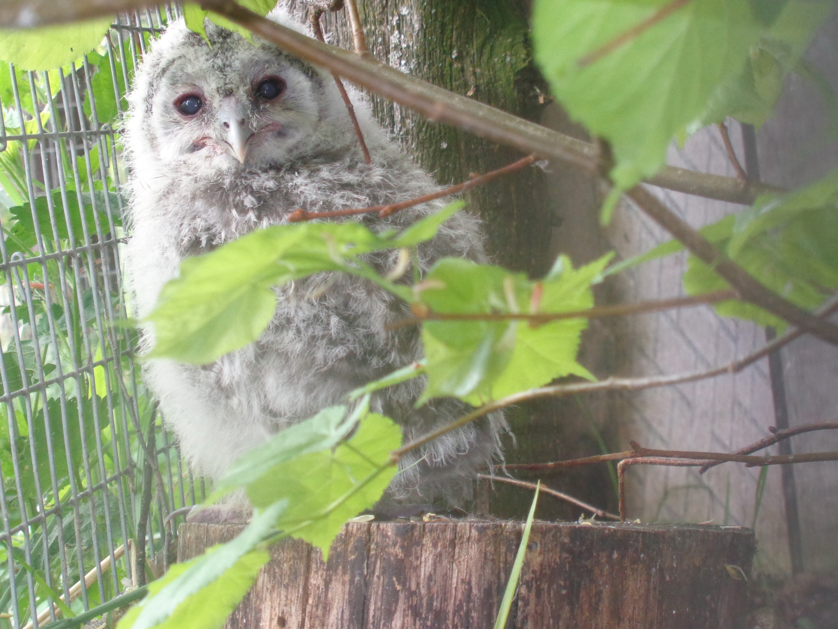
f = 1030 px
The camera is separated from the large green leaf seen at 249,280 by 14.1 in.
The camera's distance to the owl chick seen at 244,182 comes out to 26.4 in.
Comparing how far the spot at pixel 348,325 and the spot at pixel 435,51 are from the camera, the nearer is the spot at pixel 348,325.
The camera is separated from the spot at pixel 340,139 by 27.9 in.
